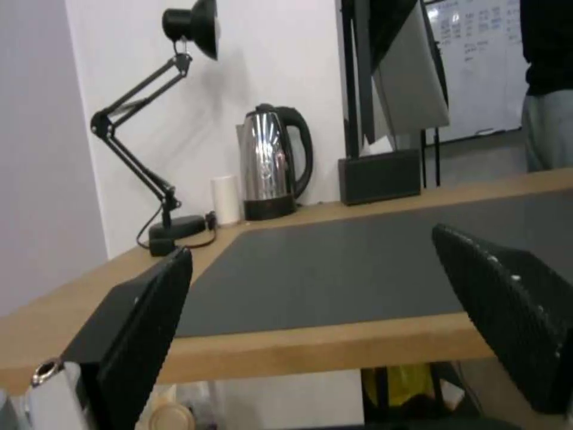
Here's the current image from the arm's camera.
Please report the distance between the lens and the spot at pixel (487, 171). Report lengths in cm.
277.0
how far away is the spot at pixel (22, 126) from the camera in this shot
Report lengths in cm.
76.1
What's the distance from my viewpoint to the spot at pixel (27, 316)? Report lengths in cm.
37.2
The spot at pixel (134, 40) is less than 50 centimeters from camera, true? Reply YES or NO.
NO
